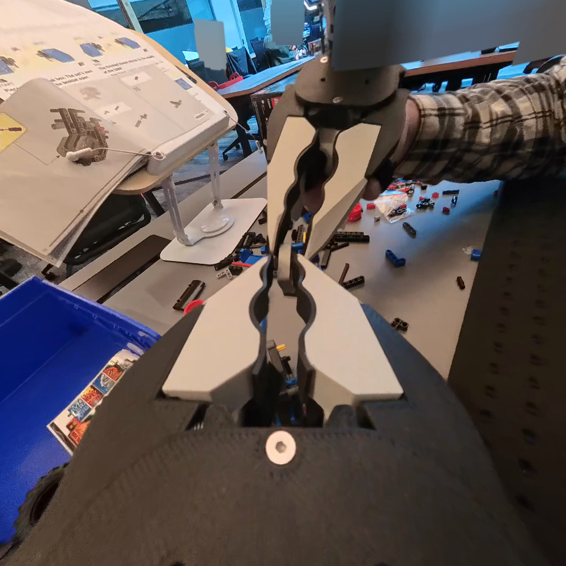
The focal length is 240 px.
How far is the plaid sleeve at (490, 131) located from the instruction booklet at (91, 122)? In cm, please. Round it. 44 cm
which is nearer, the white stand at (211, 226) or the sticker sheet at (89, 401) the sticker sheet
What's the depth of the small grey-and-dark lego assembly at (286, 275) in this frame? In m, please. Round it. 0.14 m
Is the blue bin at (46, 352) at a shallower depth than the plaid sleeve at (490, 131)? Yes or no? no
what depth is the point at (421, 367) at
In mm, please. 70 mm
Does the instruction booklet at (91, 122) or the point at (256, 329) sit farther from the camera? the instruction booklet at (91, 122)
